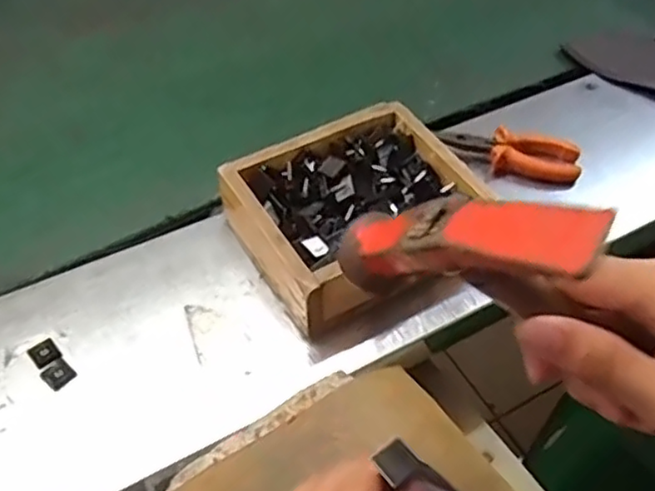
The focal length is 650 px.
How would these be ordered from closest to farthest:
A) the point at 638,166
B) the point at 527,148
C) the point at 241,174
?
the point at 241,174 < the point at 527,148 < the point at 638,166

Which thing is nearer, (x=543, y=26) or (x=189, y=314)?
(x=189, y=314)

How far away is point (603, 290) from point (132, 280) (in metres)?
0.399

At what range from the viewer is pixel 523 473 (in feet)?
1.832

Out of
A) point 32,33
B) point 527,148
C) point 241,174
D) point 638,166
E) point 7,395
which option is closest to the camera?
point 7,395

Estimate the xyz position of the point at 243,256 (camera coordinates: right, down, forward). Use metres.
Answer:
(-0.072, 0.010, 0.560)

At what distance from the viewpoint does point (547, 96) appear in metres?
0.754

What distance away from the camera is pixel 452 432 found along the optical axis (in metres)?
0.432

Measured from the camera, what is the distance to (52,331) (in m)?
0.505

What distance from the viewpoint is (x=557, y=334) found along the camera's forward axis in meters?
0.244

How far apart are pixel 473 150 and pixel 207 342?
0.317 meters

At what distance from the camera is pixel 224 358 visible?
49.5 centimetres

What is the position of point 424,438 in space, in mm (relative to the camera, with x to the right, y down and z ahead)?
(63, 125, 422)

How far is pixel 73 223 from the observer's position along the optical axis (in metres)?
0.619

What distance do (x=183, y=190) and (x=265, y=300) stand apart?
0.612 feet

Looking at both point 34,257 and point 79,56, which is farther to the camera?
point 79,56

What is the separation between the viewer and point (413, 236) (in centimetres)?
24.4

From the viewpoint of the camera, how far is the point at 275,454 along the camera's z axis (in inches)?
15.98

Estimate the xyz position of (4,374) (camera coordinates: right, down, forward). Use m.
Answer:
(-0.235, 0.094, 0.481)

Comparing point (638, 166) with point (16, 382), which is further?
point (638, 166)

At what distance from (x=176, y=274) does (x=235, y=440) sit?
0.176m

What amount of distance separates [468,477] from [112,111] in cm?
54.2

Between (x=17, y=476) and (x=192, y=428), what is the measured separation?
0.115 meters
